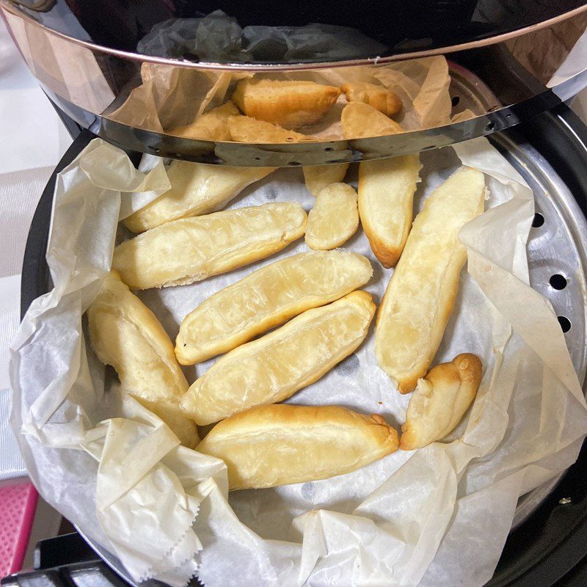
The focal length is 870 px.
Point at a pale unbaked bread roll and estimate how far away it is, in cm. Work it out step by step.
Pixel: (425, 279)
Edge pixels: (392, 378), (465, 167)
Size in pixels = √((465 − 392)² + (378 − 167)²) = 223 px
True size ≈ 10.5 cm
Distance = focal length × true size ÷ size in pixels = 870 × 10.5 ÷ 223 = 41.0 cm
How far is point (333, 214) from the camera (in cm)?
42.8
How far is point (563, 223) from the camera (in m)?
0.417
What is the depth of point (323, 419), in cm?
38.9
